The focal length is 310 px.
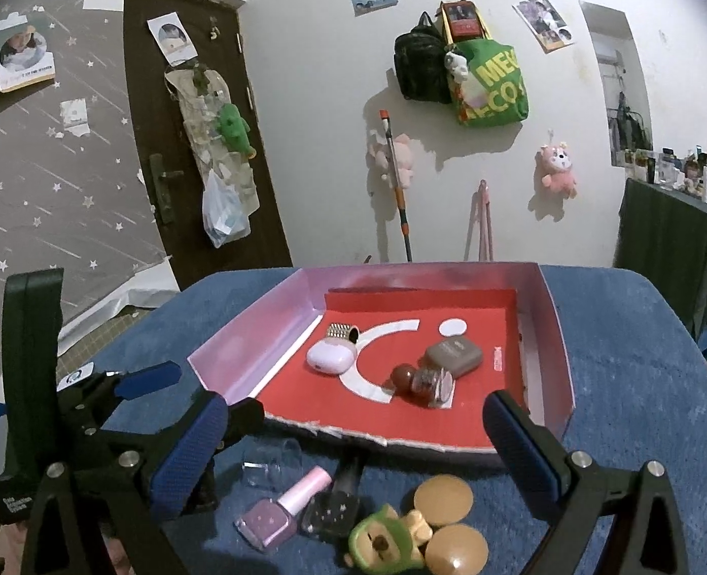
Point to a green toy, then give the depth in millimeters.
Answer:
(386, 542), 123 millimeters

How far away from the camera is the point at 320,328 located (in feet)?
1.336

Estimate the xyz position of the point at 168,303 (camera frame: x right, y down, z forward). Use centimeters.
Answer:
(-44.1, 3.3, 64.7)

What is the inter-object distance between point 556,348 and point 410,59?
3.898 feet

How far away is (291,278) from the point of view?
416mm

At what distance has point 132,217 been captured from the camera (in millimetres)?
747

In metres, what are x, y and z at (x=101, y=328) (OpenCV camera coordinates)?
(-0.690, 0.100, 0.640)

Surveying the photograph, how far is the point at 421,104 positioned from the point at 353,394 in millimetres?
1338

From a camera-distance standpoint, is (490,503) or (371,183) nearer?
(490,503)

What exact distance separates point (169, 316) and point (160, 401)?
0.301m

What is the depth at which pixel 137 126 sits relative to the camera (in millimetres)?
766

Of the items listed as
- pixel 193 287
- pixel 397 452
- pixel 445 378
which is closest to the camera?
pixel 397 452

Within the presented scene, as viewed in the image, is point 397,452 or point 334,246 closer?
point 397,452

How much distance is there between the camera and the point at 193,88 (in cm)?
96.4

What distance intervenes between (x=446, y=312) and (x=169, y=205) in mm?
1012

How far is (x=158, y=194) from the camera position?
895 mm

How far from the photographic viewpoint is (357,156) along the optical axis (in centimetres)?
140.4

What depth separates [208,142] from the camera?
42.23 inches
